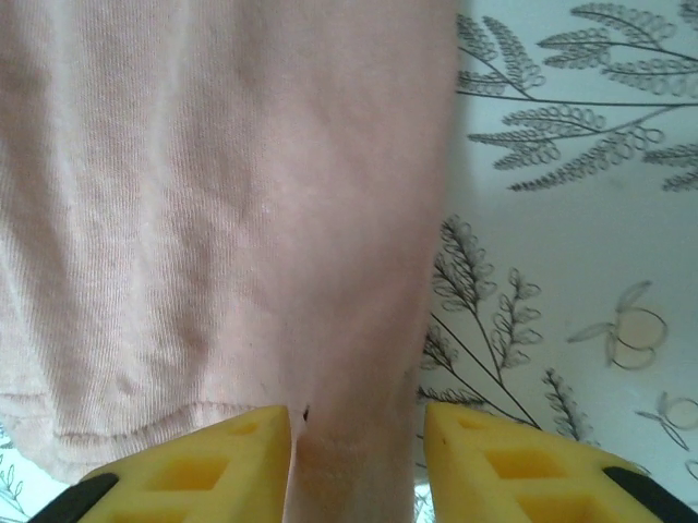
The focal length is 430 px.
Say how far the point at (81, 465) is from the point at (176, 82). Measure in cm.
11.9 centimeters
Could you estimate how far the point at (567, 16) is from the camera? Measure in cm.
8.2 centimeters
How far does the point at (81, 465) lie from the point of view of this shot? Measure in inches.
5.2 inches
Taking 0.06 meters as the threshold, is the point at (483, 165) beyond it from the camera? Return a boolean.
true
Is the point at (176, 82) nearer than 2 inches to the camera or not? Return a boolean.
false
